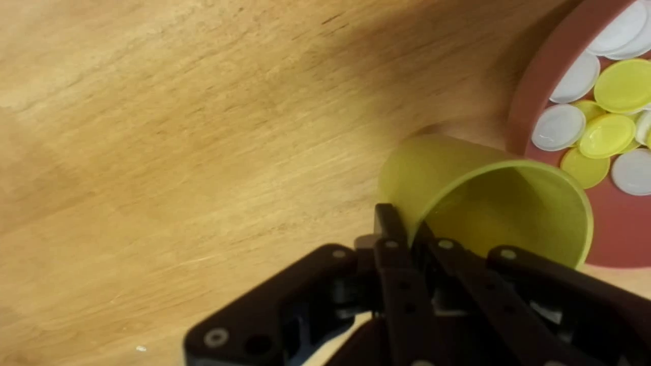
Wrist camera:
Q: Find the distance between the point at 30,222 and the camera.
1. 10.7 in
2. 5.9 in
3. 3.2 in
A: 1
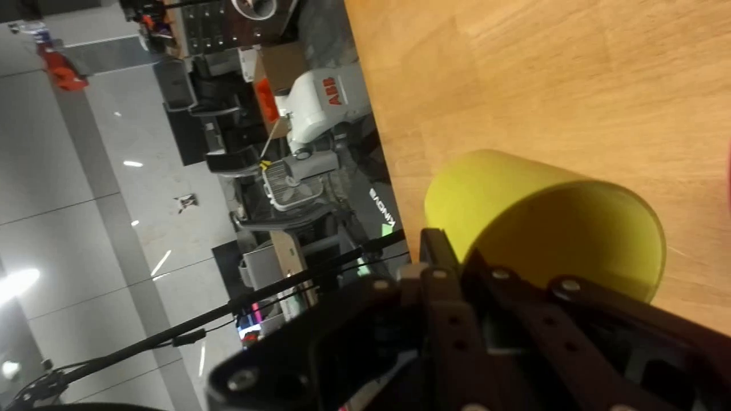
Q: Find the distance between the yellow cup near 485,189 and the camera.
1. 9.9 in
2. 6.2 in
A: 2
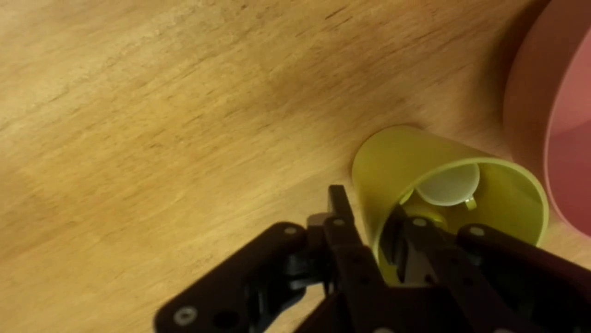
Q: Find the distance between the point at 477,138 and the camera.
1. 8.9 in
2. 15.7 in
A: 1
